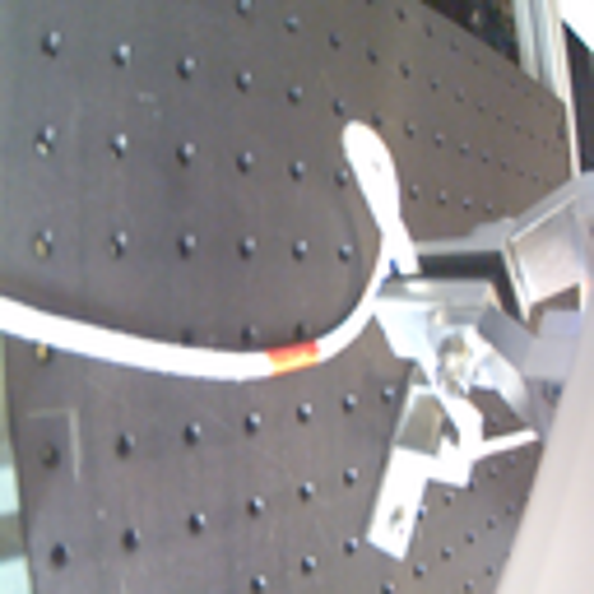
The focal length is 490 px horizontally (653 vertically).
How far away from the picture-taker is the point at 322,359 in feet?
0.661

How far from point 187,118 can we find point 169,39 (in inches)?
0.92

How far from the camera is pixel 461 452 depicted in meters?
0.220

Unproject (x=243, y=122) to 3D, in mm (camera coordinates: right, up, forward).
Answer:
(-19, 50, 182)

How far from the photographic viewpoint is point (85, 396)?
0.144m

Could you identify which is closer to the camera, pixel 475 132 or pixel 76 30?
pixel 76 30

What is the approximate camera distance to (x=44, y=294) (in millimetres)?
137

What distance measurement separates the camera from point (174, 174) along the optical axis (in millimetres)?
165

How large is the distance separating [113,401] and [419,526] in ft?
0.543

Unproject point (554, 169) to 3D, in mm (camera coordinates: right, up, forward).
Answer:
(213, 77, 355)

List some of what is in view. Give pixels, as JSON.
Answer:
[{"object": "band", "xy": [290, 355]}, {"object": "cable", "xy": [368, 197]}]

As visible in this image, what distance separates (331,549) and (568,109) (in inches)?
15.63

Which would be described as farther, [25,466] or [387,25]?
[387,25]

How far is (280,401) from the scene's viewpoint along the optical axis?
189mm

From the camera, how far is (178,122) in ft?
0.543

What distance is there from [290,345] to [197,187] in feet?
0.193

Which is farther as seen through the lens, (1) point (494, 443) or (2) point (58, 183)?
(1) point (494, 443)

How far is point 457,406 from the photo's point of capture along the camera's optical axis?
0.214 metres
